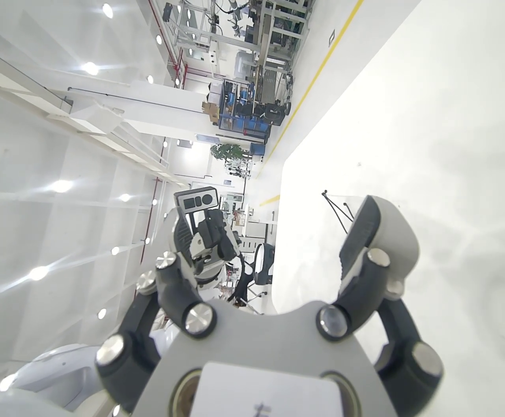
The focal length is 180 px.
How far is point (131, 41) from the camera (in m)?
4.55
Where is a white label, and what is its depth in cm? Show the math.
Location: (229, 390)
Edges: (197, 389), (338, 389)
Apparent size = 338 - 197 = 141 px
True size ~ 3.4 cm
Distance = focal length * true size / apparent size = 180 * 3.4 / 141 = 4.3 cm
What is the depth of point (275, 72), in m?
3.99
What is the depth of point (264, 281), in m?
3.08
